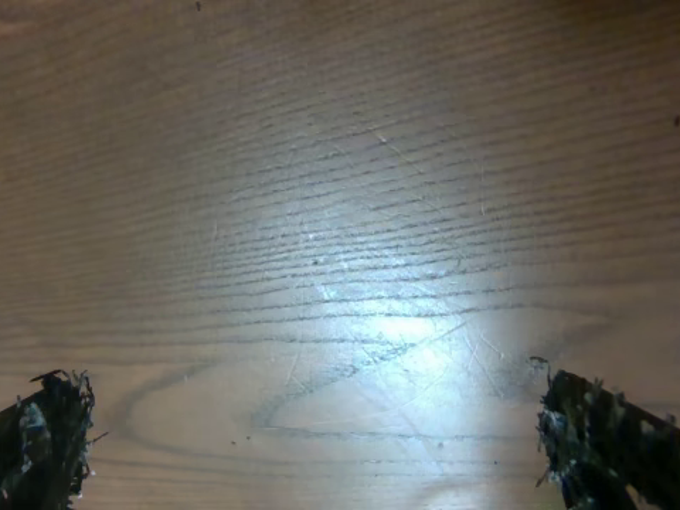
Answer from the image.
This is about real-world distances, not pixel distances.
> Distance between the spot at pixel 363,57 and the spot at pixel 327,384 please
approximately 6.3 inches
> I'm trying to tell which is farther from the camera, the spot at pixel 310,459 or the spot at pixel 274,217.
the spot at pixel 310,459
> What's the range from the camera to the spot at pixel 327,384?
approximately 9.6 inches
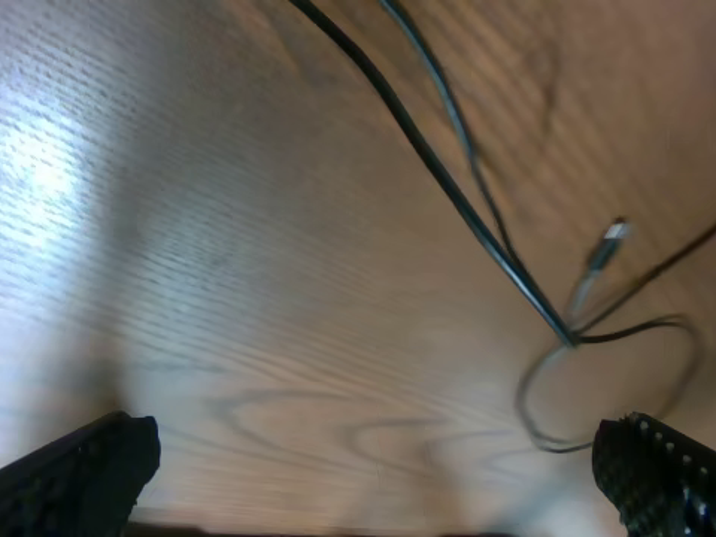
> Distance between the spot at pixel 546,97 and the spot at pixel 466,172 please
approximately 2.3 inches
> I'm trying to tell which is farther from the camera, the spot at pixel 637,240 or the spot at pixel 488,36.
the spot at pixel 637,240
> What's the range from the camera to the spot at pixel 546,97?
approximately 10.2 inches
